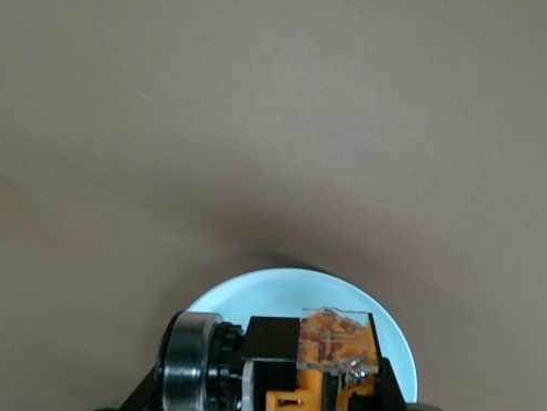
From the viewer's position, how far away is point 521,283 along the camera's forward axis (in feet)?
0.95

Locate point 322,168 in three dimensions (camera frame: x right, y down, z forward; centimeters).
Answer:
(3.4, -2.5, 29.2)

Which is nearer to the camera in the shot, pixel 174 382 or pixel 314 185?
pixel 174 382

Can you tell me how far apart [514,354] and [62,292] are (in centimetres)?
33.8

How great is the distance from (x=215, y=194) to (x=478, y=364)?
231 mm

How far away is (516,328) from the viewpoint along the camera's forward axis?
0.965 ft

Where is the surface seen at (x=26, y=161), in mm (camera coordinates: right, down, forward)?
(-171, -30, 307)

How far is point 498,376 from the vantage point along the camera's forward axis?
0.30 m

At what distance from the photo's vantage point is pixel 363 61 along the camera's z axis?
0.923ft

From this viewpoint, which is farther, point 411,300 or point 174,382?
point 411,300

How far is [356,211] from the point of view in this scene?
11.56 inches

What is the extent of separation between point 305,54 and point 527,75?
0.15m

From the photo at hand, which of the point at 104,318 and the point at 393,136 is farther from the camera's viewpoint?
the point at 104,318

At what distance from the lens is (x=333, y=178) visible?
29.2 cm

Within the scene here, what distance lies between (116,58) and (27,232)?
0.14 m

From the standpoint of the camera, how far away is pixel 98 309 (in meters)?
0.32

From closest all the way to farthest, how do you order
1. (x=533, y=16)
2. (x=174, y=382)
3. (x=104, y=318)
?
(x=174, y=382) → (x=533, y=16) → (x=104, y=318)

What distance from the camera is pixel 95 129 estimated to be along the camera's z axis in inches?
11.83

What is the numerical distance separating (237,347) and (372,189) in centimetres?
18.6

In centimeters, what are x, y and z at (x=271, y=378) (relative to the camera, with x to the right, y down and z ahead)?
(-0.1, 4.9, 11.7)

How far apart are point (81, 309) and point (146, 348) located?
0.06 meters

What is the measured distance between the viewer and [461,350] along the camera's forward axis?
299mm

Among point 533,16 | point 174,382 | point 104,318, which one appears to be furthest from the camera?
point 104,318
